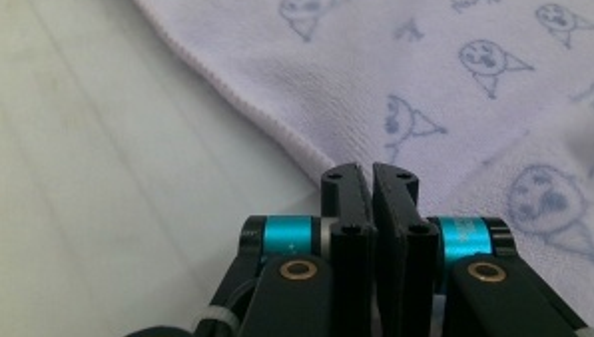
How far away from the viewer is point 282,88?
0.409 ft

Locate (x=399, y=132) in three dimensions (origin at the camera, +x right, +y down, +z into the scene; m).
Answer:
(0.029, -0.010, 0.121)

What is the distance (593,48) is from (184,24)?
15.4 cm

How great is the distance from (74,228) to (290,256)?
0.06 metres

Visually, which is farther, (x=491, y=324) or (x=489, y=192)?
(x=489, y=192)

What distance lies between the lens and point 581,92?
0.475 ft

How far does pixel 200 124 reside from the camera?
127 mm

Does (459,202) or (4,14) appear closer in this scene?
(459,202)

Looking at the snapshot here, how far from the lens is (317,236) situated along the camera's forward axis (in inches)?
3.12

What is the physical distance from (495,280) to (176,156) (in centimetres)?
8.6

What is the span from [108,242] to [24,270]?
0.057ft

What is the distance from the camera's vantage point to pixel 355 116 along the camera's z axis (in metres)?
0.12

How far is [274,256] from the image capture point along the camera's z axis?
0.260 feet

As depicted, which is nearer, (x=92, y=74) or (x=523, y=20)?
(x=92, y=74)

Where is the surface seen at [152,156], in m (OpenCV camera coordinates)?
(-0.039, -0.003, 0.119)

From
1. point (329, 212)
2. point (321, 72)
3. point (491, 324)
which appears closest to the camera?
point (491, 324)

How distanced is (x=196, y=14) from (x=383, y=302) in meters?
0.11

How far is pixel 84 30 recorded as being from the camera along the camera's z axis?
0.14 meters

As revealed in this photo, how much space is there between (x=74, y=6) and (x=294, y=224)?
4.64 inches

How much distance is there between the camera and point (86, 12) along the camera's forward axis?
0.15 m

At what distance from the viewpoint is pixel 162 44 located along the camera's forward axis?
0.469ft

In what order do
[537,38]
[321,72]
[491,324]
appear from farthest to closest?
[537,38] > [321,72] > [491,324]

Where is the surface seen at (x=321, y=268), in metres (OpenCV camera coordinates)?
(0.004, 0.016, 0.069)
